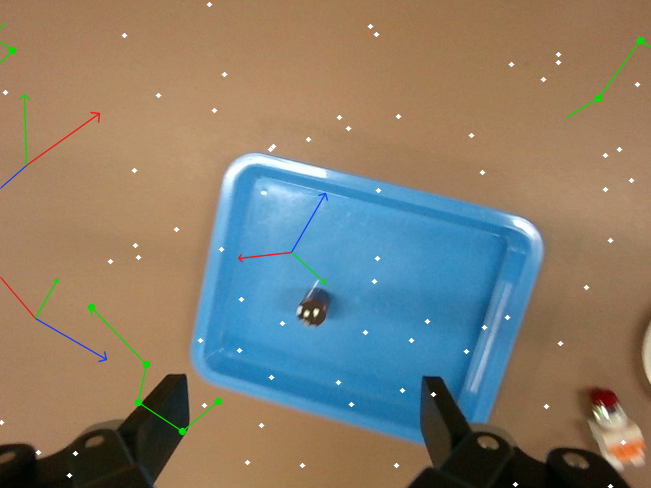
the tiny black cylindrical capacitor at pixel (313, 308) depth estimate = 40.2 centimetres
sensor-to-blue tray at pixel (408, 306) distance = 43.9 centimetres
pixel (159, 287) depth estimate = 46.7 centimetres
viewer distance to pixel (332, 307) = 44.8 centimetres
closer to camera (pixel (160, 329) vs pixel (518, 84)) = pixel (518, 84)
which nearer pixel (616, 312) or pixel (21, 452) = pixel (21, 452)
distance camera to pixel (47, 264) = 47.8 centimetres
